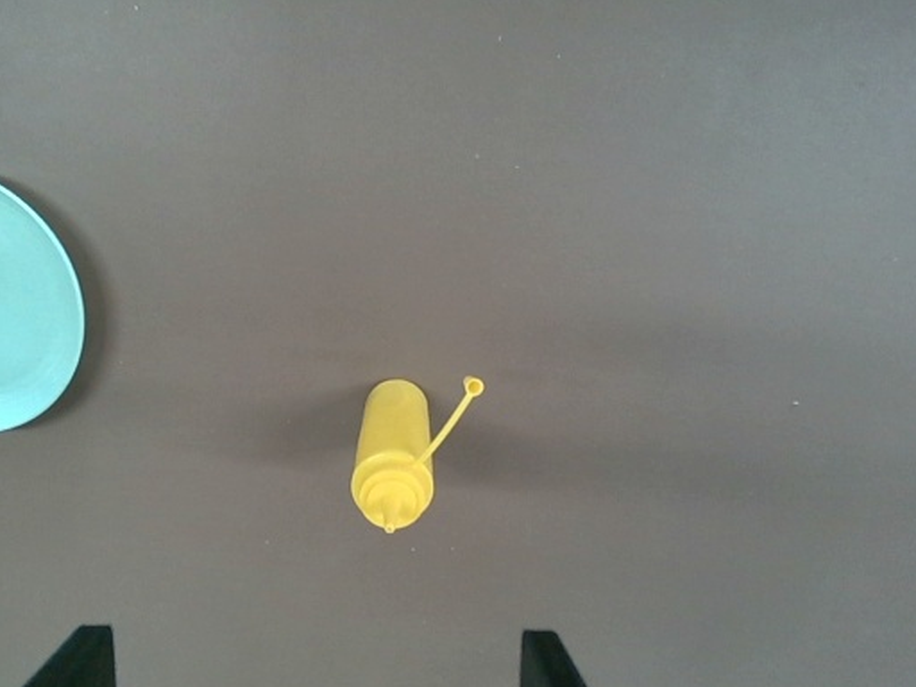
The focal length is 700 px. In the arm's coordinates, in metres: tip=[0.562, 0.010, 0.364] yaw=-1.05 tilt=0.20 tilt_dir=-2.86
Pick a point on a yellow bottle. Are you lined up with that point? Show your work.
Yellow bottle: at (390, 483)
Spot straight below the gripper: (372, 324)
Gap right in the image ≈ 0.015 m
Gap up in the image ≈ -0.057 m
Image right, in the arm's axes = (cos(yaw), sin(yaw)) = (cos(-1.05), sin(-1.05)) = (0.498, -0.867)
Image up, in the arm's axes = (-sin(yaw), cos(yaw)) = (0.867, 0.498)
Move = gap right * image right + gap up * image up = 0.015 * (0.498, -0.867) + (-0.057) * (0.867, 0.498) = (-0.042, -0.041) m
Target = tip + move = (0.562, 0.010) + (-0.042, -0.041) = (0.520, -0.031) m
Distance to move = sqrt((-0.042)^2 + (-0.041)^2) = 0.059 m
Lined up (within 0.02 m)? 0.059 >= 0.02, so no
